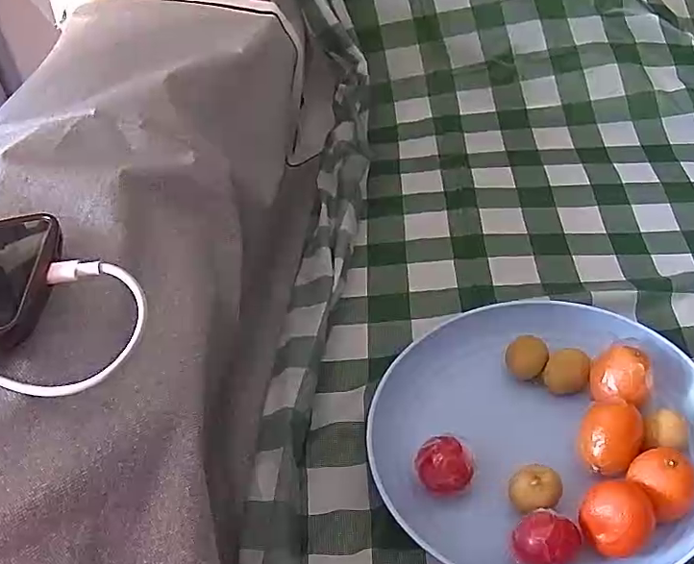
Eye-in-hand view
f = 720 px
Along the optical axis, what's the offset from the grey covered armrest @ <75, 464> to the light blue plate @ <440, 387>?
My estimate is 150 mm.
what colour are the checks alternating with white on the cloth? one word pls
Green
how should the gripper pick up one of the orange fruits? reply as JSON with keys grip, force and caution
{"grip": "close around the sides of one fruit", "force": "gentle", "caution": "avoid squashing it or knocking its neighbours"}
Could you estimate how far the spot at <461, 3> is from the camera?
Approximately 655 mm.
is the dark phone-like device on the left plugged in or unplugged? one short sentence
It has a cable plugged into it.
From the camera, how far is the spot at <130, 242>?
Maybe 343 mm.
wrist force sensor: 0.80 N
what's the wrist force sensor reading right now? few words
0.80 N at the wrist
